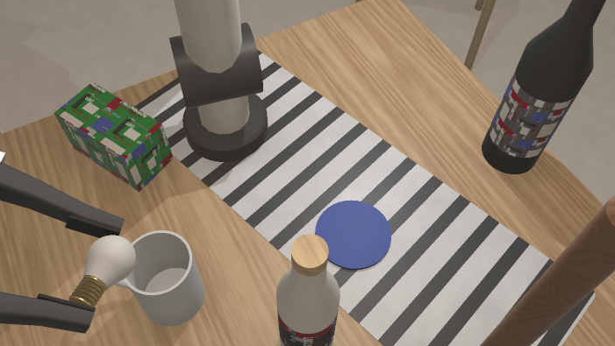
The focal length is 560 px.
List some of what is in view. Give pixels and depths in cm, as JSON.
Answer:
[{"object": "mug", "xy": [163, 272], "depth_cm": 68.0}, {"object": "bottle", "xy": [307, 303], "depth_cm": 49.2}, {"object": "coaster", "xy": [354, 234], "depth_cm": 71.1}]

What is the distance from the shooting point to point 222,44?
617 millimetres

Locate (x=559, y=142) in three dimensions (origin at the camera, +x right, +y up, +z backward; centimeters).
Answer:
(78.1, 9.6, -174.1)

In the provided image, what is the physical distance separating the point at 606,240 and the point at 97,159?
65.9cm

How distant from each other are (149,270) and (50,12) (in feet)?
5.694

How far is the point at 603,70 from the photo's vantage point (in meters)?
1.915

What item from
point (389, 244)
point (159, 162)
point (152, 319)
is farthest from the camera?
point (159, 162)

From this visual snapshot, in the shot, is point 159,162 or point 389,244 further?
point 159,162

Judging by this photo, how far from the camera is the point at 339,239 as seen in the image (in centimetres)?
70.7

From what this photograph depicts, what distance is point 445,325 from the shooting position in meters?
0.653

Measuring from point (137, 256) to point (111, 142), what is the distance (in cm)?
16.2

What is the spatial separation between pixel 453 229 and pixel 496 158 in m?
0.123

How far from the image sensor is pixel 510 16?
2.063 m

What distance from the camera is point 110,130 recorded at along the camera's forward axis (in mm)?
705

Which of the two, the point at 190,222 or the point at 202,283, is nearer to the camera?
the point at 202,283

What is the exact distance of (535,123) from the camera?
2.227 ft

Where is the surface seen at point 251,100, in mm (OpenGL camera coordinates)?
(-80, 104, -792)

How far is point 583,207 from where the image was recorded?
744 millimetres
